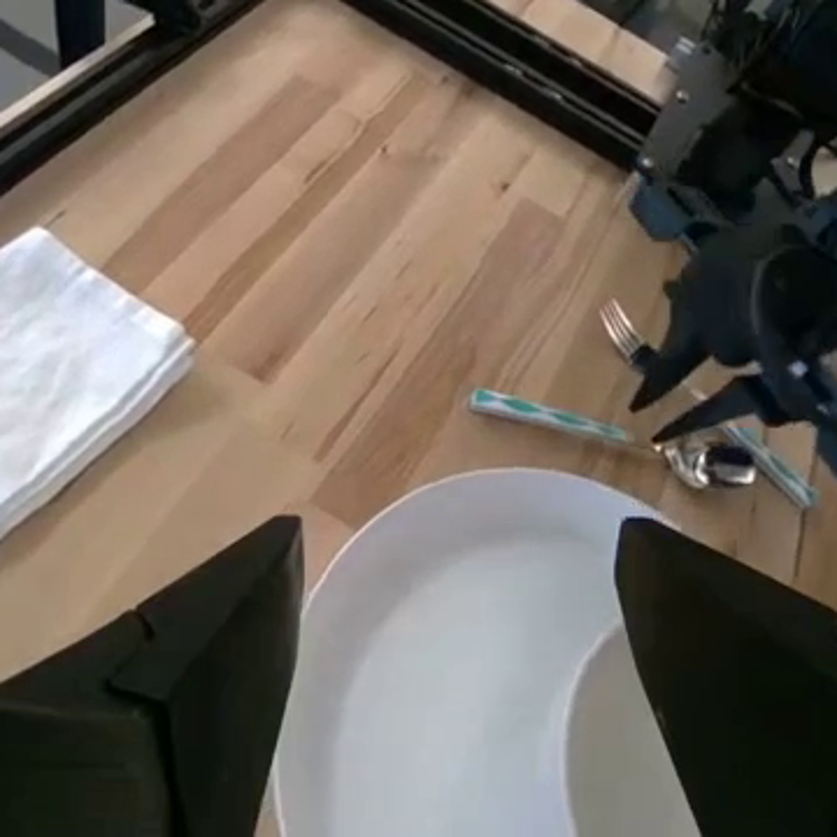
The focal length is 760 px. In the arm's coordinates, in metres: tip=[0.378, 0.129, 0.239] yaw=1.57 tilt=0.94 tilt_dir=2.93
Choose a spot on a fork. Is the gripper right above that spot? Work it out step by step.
Fork: at (617, 326)
Going straight down, the gripper lands at: (276, 776)
Offset right in the picture ≈ 0.203 m
Offset up in the picture ≈ 0.283 m
Picture right, in the arm's axes = (cos(yaw), sin(yaw)) = (cos(1.57), sin(1.57)) = (0.001, 1.000)
Picture up, in the arm's axes = (-sin(yaw), cos(yaw)) = (-1.000, 0.001)
Move = offset right × picture right + offset up × picture up = 0.203 × (0.001, 1.000) + 0.283 × (-1.000, 0.001) = (-0.283, 0.203) m
Goal = tip + move = (0.378, 0.129) + (-0.283, 0.203) = (0.095, 0.332) m
Length of the move = √((-0.283)² + 0.203²) = 0.348 m
Lined up (within 0.02 m)? 0.348 ≥ 0.02, so no
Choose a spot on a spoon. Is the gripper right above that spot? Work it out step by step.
Spoon: at (624, 435)
Going straight down, the gripper lands at: (276, 776)
Offset right in the picture ≈ 0.193 m
Offset up in the picture ≈ 0.196 m
Picture right, in the arm's axes = (cos(yaw), sin(yaw)) = (cos(1.57), sin(1.57)) = (0.001, 1.000)
Picture up, in the arm's axes = (-sin(yaw), cos(yaw)) = (-1.000, 0.001)
Move = offset right × picture right + offset up × picture up = 0.193 × (0.001, 1.000) + 0.196 × (-1.000, 0.001) = (-0.196, 0.193) m
Goal = tip + move = (0.378, 0.129) + (-0.196, 0.193) = (0.182, 0.322) m
Length of the move = √((-0.196)² + 0.193²) = 0.275 m
Lined up (within 0.02 m)? 0.275 ≥ 0.02, so no
